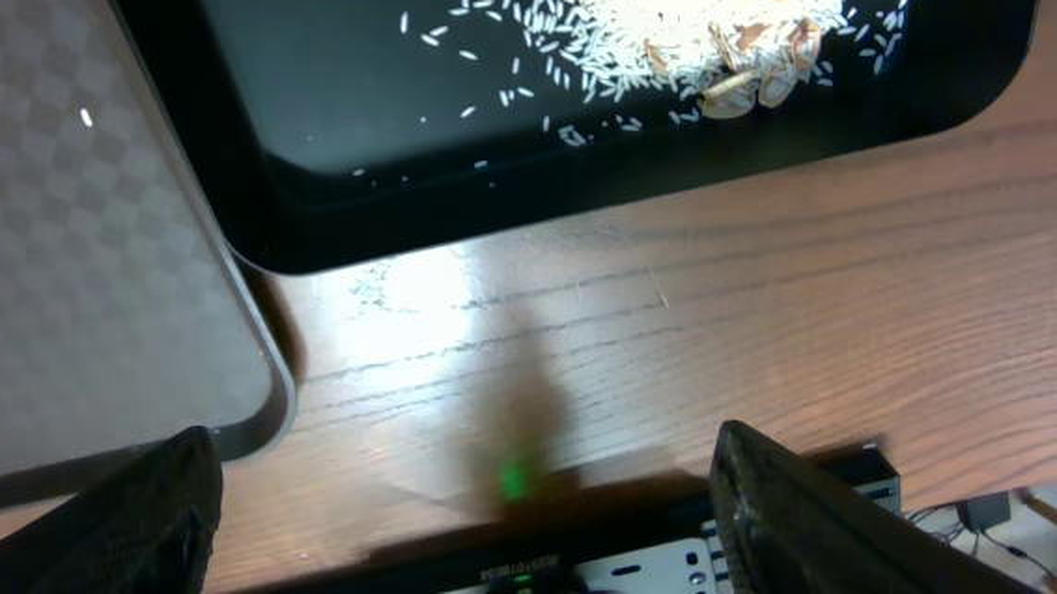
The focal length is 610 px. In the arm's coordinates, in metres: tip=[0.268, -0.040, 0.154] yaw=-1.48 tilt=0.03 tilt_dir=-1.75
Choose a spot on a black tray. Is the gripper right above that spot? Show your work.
Black tray: pixel (262, 4)
Going straight down, the gripper lands at: (442, 165)
Error right in the image ≈ -0.065 m
Error up in the image ≈ 0.061 m
Image right, in the arm's axes = (cos(yaw), sin(yaw)) = (cos(-1.48), sin(-1.48)) = (0.091, -0.996)
Image up, in the arm's axes = (-sin(yaw), cos(yaw)) = (0.996, 0.091)
Move = error right · image right + error up · image up = -0.065 · (0.091, -0.996) + 0.061 · (0.996, 0.091) = (0.055, 0.070) m
Target = tip + move = (0.268, -0.040) + (0.055, 0.070) = (0.323, 0.030) m
Distance to move = √(0.055² + 0.070²) = 0.089 m
Lined up (within 0.02 m)? 0.089 ≥ 0.02, so no
